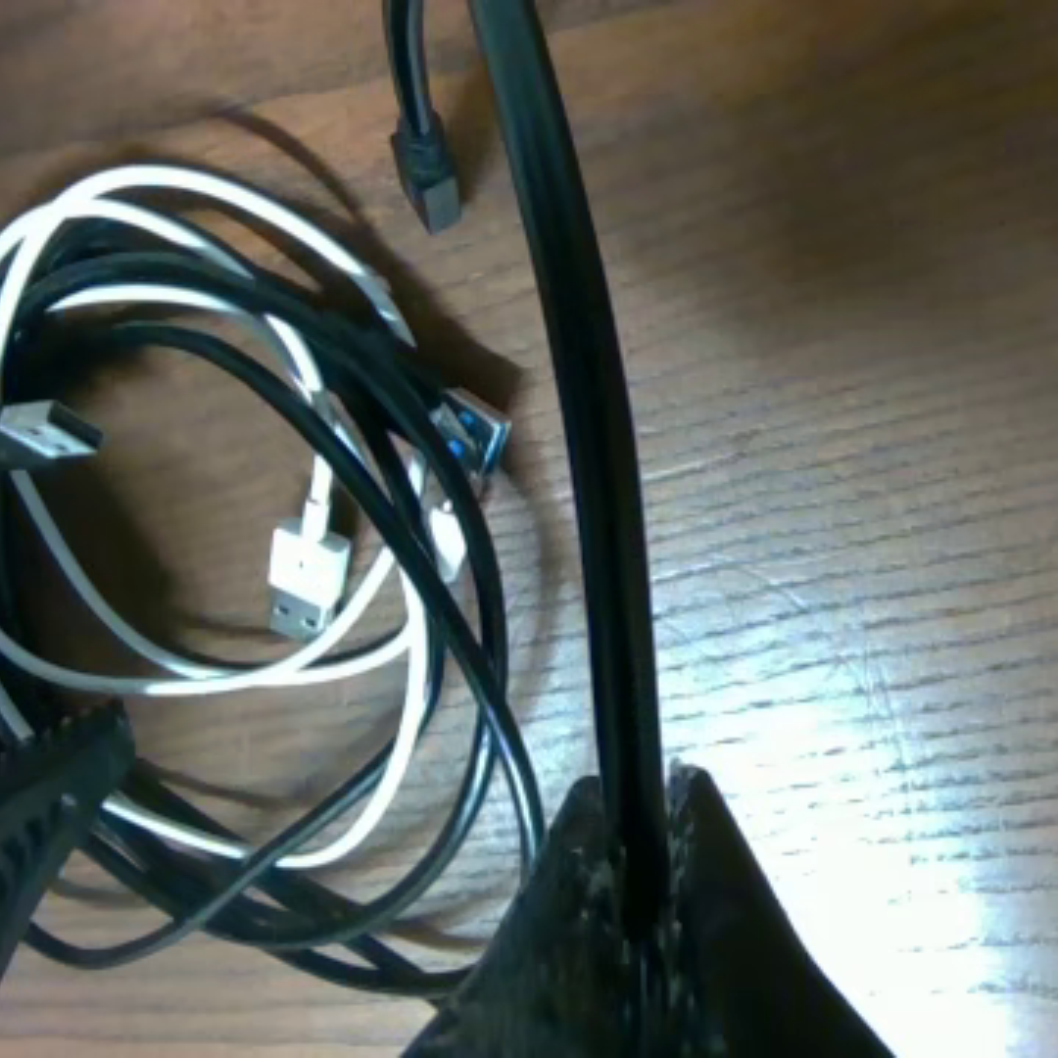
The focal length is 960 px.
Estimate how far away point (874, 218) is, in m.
0.15
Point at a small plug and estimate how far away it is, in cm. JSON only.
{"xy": [424, 157], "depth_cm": 16.2}
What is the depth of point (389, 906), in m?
0.19
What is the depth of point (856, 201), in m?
0.15
